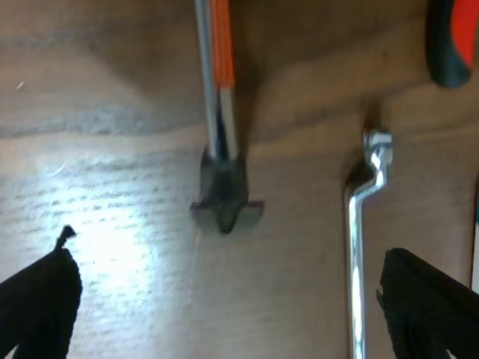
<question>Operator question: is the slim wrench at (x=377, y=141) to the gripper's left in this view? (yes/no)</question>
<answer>No.</answer>
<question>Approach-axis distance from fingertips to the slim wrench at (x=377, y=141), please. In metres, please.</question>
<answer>0.057</answer>
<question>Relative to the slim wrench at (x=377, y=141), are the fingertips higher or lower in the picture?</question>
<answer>Lower.</answer>
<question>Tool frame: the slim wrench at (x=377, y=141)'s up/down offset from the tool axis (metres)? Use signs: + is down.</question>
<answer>-0.010</answer>
